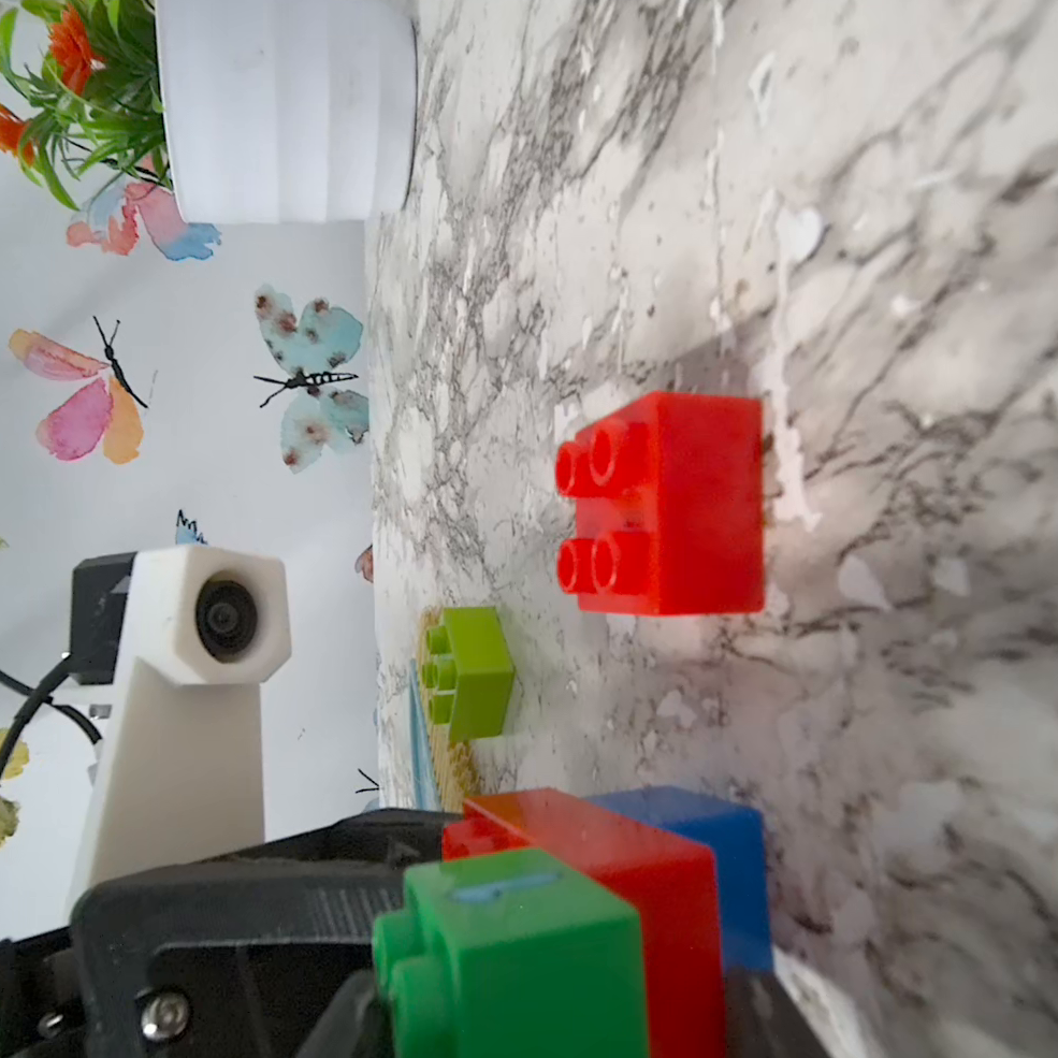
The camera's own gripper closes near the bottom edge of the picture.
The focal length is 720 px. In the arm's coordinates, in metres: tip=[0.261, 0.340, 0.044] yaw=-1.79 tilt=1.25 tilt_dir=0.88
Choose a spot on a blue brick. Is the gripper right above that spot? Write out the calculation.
Blue brick: pixel (742, 906)
Going straight down, the gripper lands at: (797, 970)
Error right in the image ≈ -0.007 m
Error up in the image ≈ 0.007 m
Image right, in the arm's axes = (cos(yaw), sin(yaw)) = (cos(-1.79), sin(-1.79)) = (-0.217, -0.976)
Image up, in the arm's axes = (-sin(yaw), cos(yaw)) = (0.976, -0.217)
Move = error right × image right + error up × image up = -0.007 × (-0.217, -0.976) + 0.007 × (0.976, -0.217) = (0.008, 0.005) m
New position = tip + move = (0.261, 0.340) + (0.008, 0.005) = (0.269, 0.345) m
Length of the move = √(0.008² + 0.005²) = 0.009 m
Lined up (within 0.02 m)? 0.009 < 0.02, so yes
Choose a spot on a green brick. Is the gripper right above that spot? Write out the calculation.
Green brick: pixel (469, 674)
Going straight down, the gripper lands at: (797, 970)
Error right in the image ≈ -0.141 m
Error up in the image ≈ 0.029 m
Image right, in the arm's axes = (cos(yaw), sin(yaw)) = (cos(-1.79), sin(-1.79)) = (-0.217, -0.976)
Image up, in the arm's axes = (-sin(yaw), cos(yaw)) = (0.976, -0.217)
Move = error right × image right + error up × image up = -0.141 × (-0.217, -0.976) + 0.029 × (0.976, -0.217) = (0.059, 0.131) m
New position = tip + move = (0.261, 0.340) + (0.059, 0.131) = (0.320, 0.471) m
Length of the move = √(0.059² + 0.131²) = 0.144 m
Lined up (within 0.02 m)? 0.144 ≥ 0.02, so no
